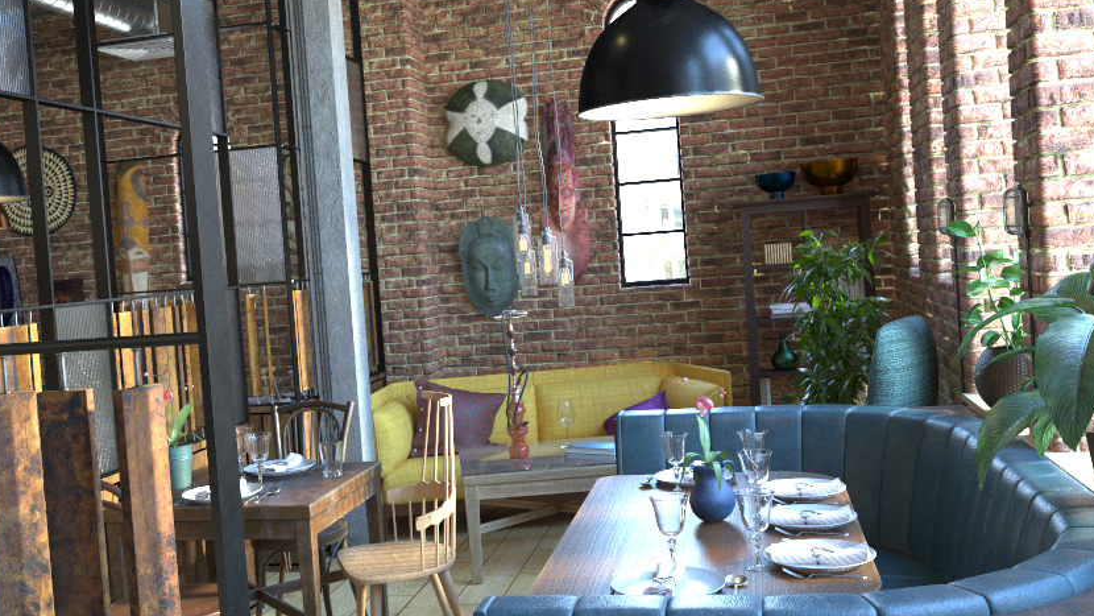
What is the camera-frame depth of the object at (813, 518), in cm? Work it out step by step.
Edges: (770, 518), (856, 518)
Physical size parallel to the image plane ≈ 24.6 cm
Size in the image = 856 - 770 = 86 px
Focal length ≈ 1160 px
Depth = focal length × physical size / size in the image = 1160 × 24.6 / 86 = 331.8 cm
